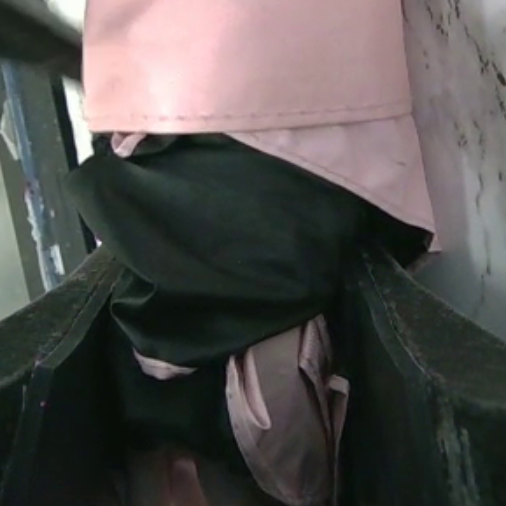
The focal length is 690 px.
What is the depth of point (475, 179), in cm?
12.4
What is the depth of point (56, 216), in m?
0.36
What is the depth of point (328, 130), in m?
0.11
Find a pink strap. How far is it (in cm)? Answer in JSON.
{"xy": [247, 30], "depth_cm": 10.4}
